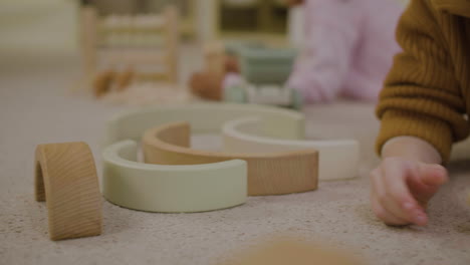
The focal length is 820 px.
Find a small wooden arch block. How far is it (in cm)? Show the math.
Location: (259, 163)
Opposite edges: (143, 141), (317, 179)
Span in pixels = sqrt((317 - 143)^2 + (179 - 141)^2) = 178 px
Real span: about 11.8 cm
Depth = focal length * real span / span in pixels = 820 * 11.8 / 178 = 54.4 cm
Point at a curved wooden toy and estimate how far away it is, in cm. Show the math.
Location: (206, 119)
Opposite edges: (107, 123), (302, 117)
Span in pixels = sqrt((302 - 107)^2 + (123 - 117)^2) = 195 px
Real span: about 16.8 cm
Depth = focal length * real span / span in pixels = 820 * 16.8 / 195 = 70.6 cm
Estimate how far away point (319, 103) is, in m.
0.932
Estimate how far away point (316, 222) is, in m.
0.493
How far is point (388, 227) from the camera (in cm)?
48.3
